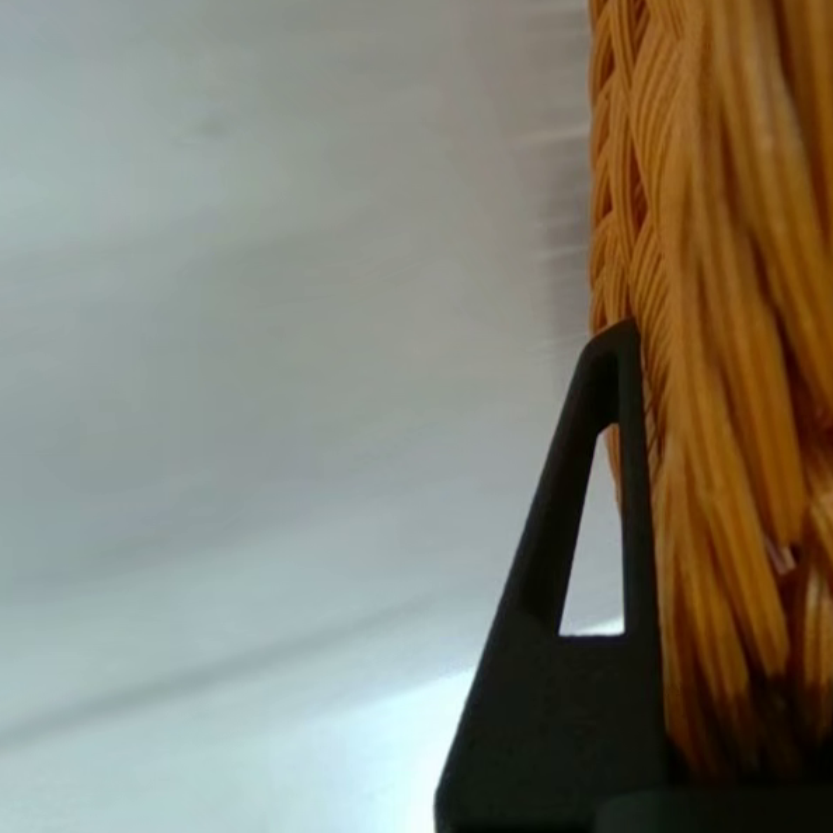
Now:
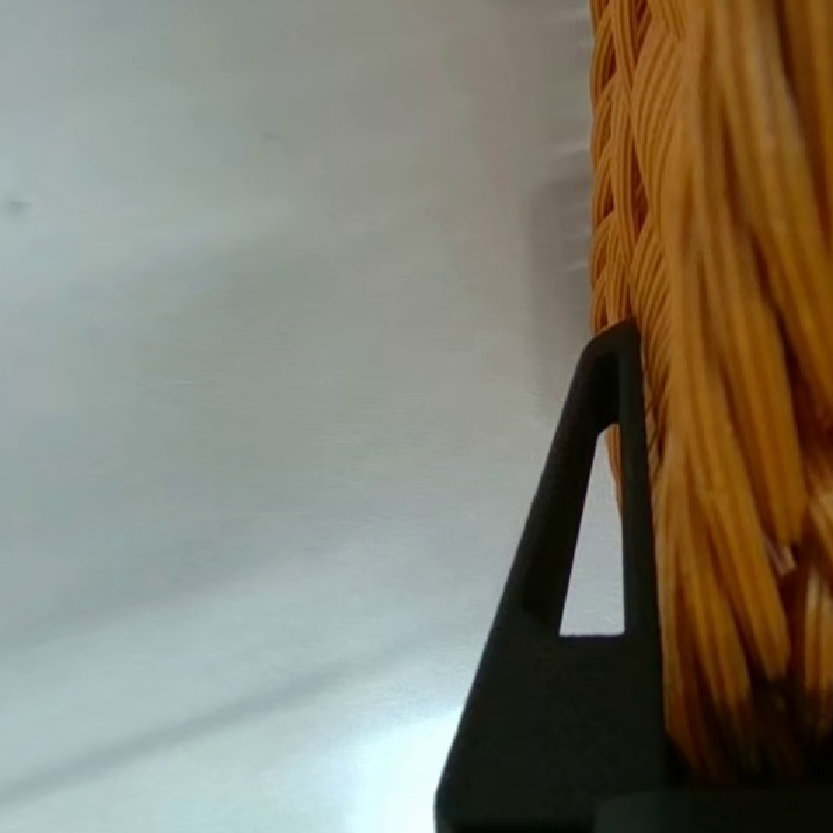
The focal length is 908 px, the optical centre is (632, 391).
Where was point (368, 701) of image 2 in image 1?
[462, 633]
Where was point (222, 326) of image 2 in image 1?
[377, 254]
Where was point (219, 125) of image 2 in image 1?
[398, 62]
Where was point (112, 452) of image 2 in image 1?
[268, 371]
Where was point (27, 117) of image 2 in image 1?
[235, 45]
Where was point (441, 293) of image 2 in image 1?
[571, 234]
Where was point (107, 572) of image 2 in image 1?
[248, 489]
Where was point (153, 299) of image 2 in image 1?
[321, 225]
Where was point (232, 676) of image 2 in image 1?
[345, 600]
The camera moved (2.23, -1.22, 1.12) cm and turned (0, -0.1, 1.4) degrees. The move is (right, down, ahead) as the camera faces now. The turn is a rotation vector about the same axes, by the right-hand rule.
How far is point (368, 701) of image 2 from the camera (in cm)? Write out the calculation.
In image 1: (462, 633)
Lens distortion: small
With the camera's turn undone = (462, 633) rotated by (0, 0.1, -1.4) degrees = (470, 637)
Shift in x = 470 − 368 = 102 px
Pixels from centre = 470 − 632 = -162 px
Depth = (focal length × move right − pixels from centre × move ahead) / shift = (908 × 2.23 − (-162) × 1.12) / 102 = (2024.84 − (-181.44)) / 102 = 2206.28 / 102 = 21.6 cm
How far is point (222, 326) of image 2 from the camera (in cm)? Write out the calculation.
In image 1: (377, 254)
Lens distortion: small
With the camera's turn undone = (377, 254) rotated by (0, 0.1, -1.4) degrees = (375, 260)
Shift in x = 375 − 222 = 153 px
Pixels from centre = 375 − 632 = -257 px
Depth = (focal length × move right − pixels from centre × move ahead) / shift = (908 × 2.23 − (-257) × 1.12) / 153 = (2024.84 − (-287.84)) / 153 = 2312.68 / 153 = 15.1 cm
